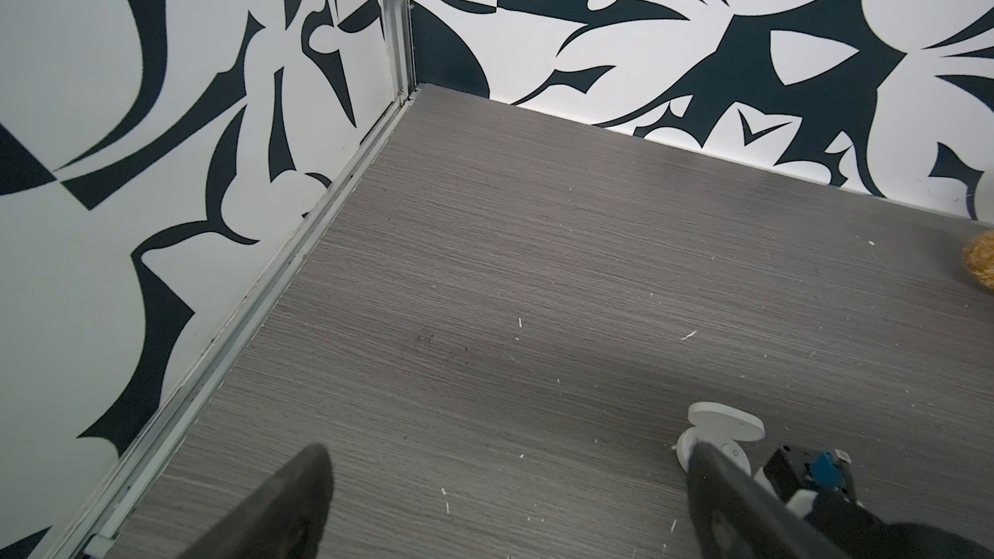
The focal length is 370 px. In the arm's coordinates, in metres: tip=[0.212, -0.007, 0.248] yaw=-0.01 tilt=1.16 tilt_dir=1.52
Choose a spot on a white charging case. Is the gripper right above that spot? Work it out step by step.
White charging case: pixel (723, 426)
Going straight down, the gripper lands at: (466, 546)
Offset right in the image ~ 0.214 m
Offset up in the image ~ 0.076 m
Image right, in the arm's axes = (cos(yaw), sin(yaw)) = (cos(-0.01), sin(-0.01)) = (1.000, -0.010)
Image up, in the arm's axes = (-sin(yaw), cos(yaw)) = (0.010, 1.000)
Move = offset right * image right + offset up * image up = 0.214 * (1.000, -0.010) + 0.076 * (0.010, 1.000) = (0.215, 0.074) m
Goal = tip + move = (0.212, -0.007) + (0.215, 0.074) = (0.427, 0.067) m
Distance to move = sqrt(0.215**2 + 0.074**2) = 0.227 m
Lined up (within 0.02 m)? 0.227 >= 0.02, so no
